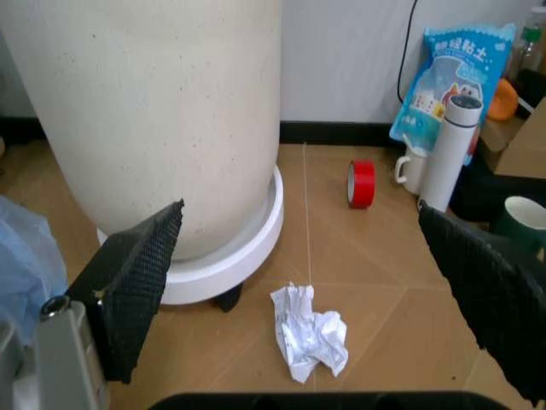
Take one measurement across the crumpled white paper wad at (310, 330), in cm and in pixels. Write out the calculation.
Real size ≈ 13.1 cm
Edge pixels: (275, 337), (345, 324)
Size in pixels = √((345 - 275)² + (337 - 324)²) = 71 px
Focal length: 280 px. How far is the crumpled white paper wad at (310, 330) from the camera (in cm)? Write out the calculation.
Depth = focal length · real size / size in pixels = 280 · 13.1 / 71 = 51.7 cm
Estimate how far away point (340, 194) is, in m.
0.753
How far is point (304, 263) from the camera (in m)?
0.613
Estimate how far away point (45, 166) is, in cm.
87.5
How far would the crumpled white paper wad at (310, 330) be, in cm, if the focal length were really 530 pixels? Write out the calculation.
Depth = focal length · real size / size in pixels = 530 · 13.1 / 71 = 97.8 cm
